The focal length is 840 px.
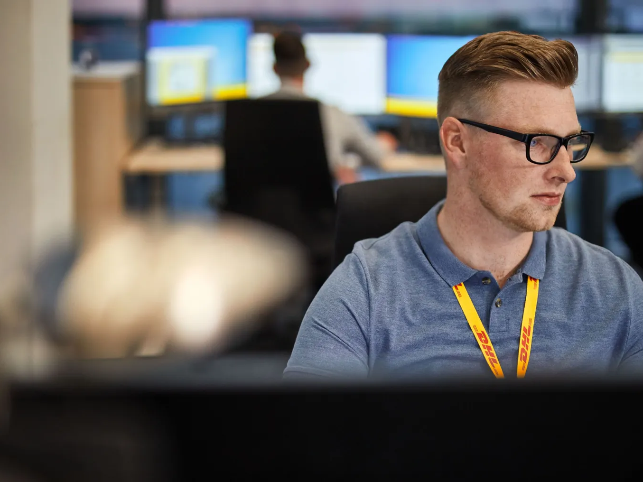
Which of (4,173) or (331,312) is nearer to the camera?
(331,312)

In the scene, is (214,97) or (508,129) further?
(214,97)

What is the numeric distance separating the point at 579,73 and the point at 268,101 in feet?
5.02

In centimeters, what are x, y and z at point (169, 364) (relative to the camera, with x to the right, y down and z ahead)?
(-8, 7, 44)

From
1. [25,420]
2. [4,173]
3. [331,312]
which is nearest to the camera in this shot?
[25,420]

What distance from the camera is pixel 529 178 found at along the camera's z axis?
1256 millimetres

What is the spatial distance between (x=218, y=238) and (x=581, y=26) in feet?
8.51

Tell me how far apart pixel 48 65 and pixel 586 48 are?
2.63 meters

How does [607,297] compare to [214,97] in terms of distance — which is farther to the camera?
[214,97]

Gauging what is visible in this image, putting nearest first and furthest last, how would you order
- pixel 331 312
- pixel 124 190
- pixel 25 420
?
pixel 25 420, pixel 331 312, pixel 124 190

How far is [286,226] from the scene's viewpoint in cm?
288

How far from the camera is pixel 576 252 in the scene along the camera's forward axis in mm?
1342

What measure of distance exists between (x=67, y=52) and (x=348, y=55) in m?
1.53

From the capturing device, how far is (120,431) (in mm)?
392

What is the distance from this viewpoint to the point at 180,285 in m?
1.83

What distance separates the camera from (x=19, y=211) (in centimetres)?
269

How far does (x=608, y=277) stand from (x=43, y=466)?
108 centimetres

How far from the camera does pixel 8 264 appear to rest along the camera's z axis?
262 centimetres

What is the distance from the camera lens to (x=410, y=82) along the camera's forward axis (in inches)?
154

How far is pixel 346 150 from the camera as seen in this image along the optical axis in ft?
11.3

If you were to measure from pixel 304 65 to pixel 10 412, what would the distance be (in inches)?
117

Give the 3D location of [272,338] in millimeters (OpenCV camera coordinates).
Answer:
(-203, 407, 3476)

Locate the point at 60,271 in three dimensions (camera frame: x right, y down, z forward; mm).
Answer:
(-291, 34, 936)
